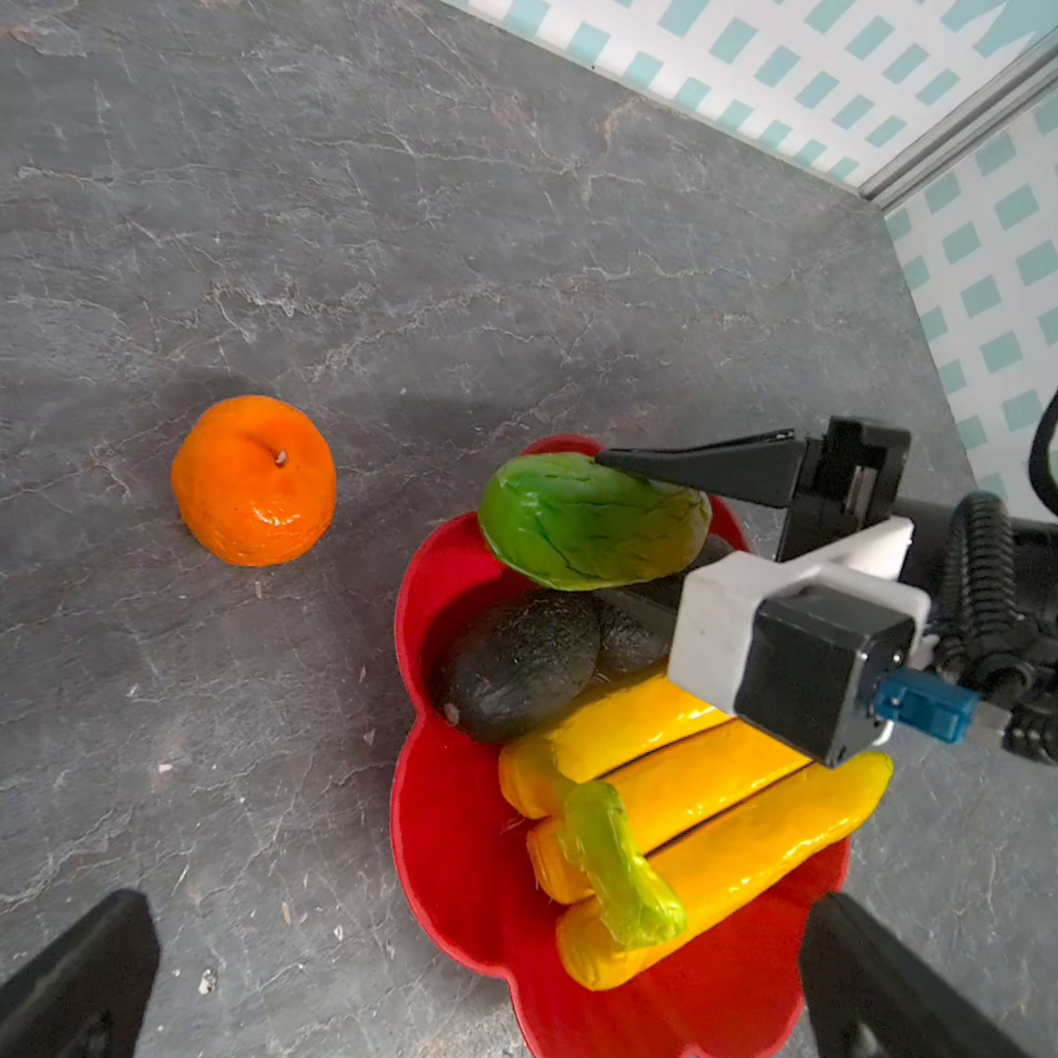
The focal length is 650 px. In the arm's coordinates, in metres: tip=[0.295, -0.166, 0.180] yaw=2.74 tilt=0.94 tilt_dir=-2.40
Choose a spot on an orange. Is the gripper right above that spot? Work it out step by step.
Orange: pixel (254, 478)
Where the gripper would land: (228, 877)
Offset right in the picture ~ -0.014 m (as if seen from straight overhead; perspective puts the point's pixel right of the landing spot)
Offset up in the picture ~ 0.125 m
Picture right, in the arm's axes = (cos(yaw), sin(yaw)) = (cos(2.74), sin(2.74)) = (-0.920, 0.391)
Picture up, in the arm's axes = (-sin(yaw), cos(yaw)) = (-0.391, -0.920)
Move = offset right * picture right + offset up * picture up = -0.014 * (-0.920, 0.391) + 0.125 * (-0.391, -0.920) = (-0.036, -0.120) m
New position = tip + move = (0.295, -0.166) + (-0.036, -0.120) = (0.259, -0.286) m
Distance to move = sqrt((-0.036)**2 + (-0.120)**2) = 0.125 m
Lined up (within 0.02 m)? 0.125 >= 0.02, so no
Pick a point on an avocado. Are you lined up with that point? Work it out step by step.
Avocado: pixel (523, 665)
Where the gripper would land: (228, 877)
Offset right in the picture ~ 0.093 m
Offset up in the picture ~ 0.070 m
Picture right, in the arm's axes = (cos(yaw), sin(yaw)) = (cos(2.74), sin(2.74)) = (-0.920, 0.391)
Picture up, in the arm's axes = (-sin(yaw), cos(yaw)) = (-0.391, -0.920)
Move = offset right * picture right + offset up * picture up = 0.093 * (-0.920, 0.391) + 0.070 * (-0.391, -0.920) = (-0.113, -0.028) m
New position = tip + move = (0.295, -0.166) + (-0.113, -0.028) = (0.182, -0.194) m
Distance to move = sqrt((-0.113)**2 + (-0.028)**2) = 0.116 m
Lined up (within 0.02 m)? 0.116 >= 0.02, so no
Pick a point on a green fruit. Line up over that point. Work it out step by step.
Green fruit: pixel (589, 525)
Where the gripper would land: (228, 877)
Offset right in the picture ~ 0.099 m
Offset up in the picture ~ 0.114 m
Picture right, in the arm's axes = (cos(yaw), sin(yaw)) = (cos(2.74), sin(2.74)) = (-0.920, 0.391)
Picture up, in the arm's axes = (-sin(yaw), cos(yaw)) = (-0.391, -0.920)
Move = offset right * picture right + offset up * picture up = 0.099 * (-0.920, 0.391) + 0.114 * (-0.391, -0.920) = (-0.136, -0.066) m
New position = tip + move = (0.295, -0.166) + (-0.136, -0.066) = (0.159, -0.232) m
Distance to move = sqrt((-0.136)**2 + (-0.066)**2) = 0.151 m
Lined up already (within 0.02 m)? 0.151 >= 0.02, so no
